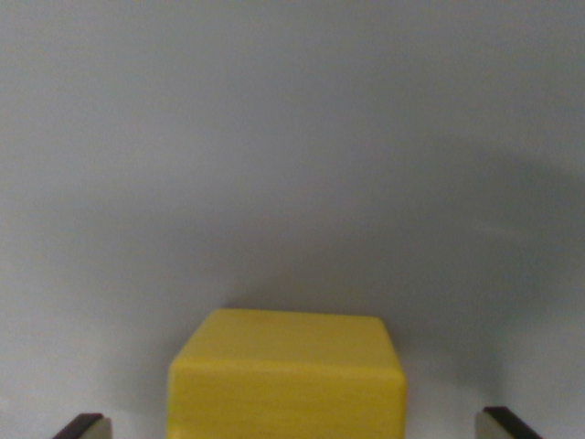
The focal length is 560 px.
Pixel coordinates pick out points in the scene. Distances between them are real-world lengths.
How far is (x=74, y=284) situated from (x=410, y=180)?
3.48 inches

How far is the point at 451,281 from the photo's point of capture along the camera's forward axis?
13.9 centimetres

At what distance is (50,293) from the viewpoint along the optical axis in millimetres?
143

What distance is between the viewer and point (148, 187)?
0.458 ft

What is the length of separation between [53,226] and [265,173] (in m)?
0.06

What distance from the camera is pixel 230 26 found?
0.443ft

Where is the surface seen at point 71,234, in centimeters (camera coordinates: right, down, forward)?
(-5.6, 0.2, 14.1)

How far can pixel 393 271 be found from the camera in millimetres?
140

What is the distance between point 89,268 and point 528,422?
117mm

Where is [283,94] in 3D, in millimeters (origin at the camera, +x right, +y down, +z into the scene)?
(-3, -32, 136)

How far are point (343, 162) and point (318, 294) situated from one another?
1.32 inches

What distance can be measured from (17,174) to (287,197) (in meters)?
0.07

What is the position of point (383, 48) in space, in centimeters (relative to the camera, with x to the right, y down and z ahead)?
(2.1, -4.2, 13.4)

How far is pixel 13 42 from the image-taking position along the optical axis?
0.450 feet

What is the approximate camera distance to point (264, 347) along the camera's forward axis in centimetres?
11.2

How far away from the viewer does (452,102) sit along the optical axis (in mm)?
135

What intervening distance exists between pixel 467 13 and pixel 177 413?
0.11m

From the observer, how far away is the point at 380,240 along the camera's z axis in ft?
0.46
